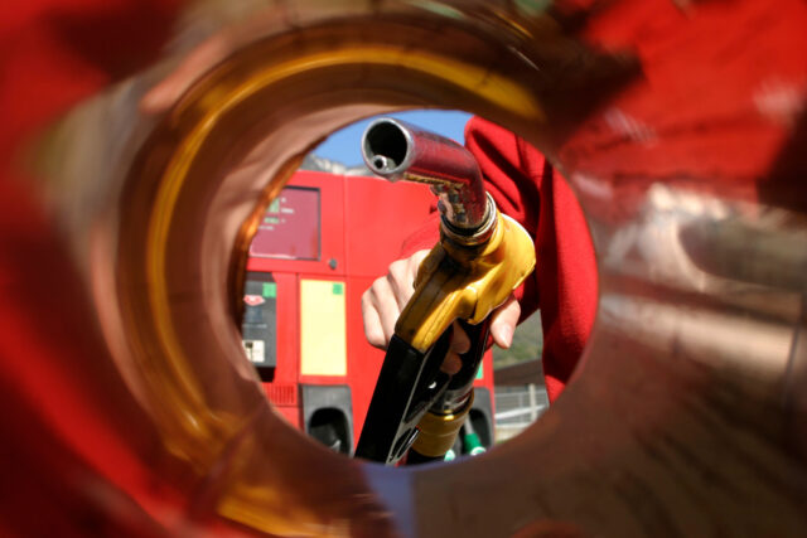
Prompt: Please tell me the depth of the surface at (696,22) as seen from the camera.
Response: roughly 611 mm

Prompt: I want to know how far the gas pump near (439,297) is from the camera.
Response: roughly 937 mm

Prompt: How far into the scene is the surface at (109,19), counting from the camera?
Response: roughly 594 mm

Prompt: What is the depth value of the surface at (607,246)?
Response: roughly 678 mm

Prompt: Estimate the distance that separates the surface at (795,405) and the gas pump near (439,297).
Response: roughly 372 mm

